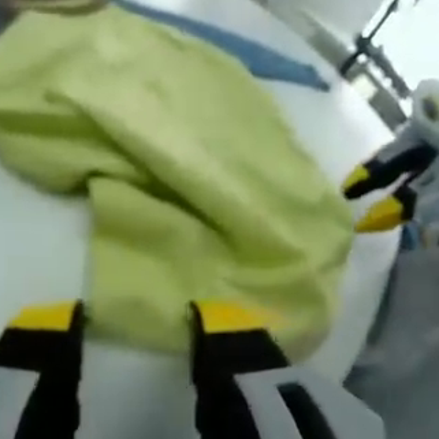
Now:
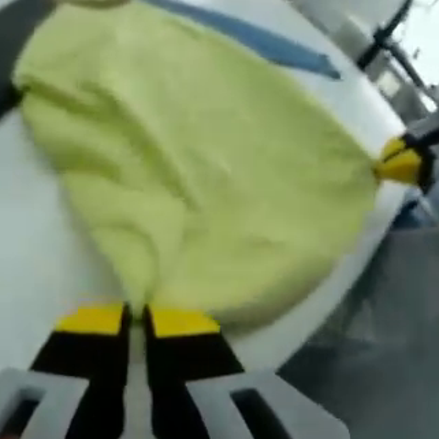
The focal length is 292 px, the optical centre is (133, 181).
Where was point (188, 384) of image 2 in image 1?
on the gripper
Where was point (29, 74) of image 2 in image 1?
out of view
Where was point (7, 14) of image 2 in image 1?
out of view
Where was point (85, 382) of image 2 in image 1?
on the gripper
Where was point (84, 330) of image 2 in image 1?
on the gripper
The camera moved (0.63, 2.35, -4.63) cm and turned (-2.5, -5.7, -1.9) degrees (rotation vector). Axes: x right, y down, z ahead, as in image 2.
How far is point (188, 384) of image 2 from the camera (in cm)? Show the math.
In image 1: it moves with the camera, so can't triangulate
Estimated depth ≈ 6.1 cm
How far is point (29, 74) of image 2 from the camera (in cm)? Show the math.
In image 1: out of view, so can't triangulate
Estimated depth ≈ 21.4 cm
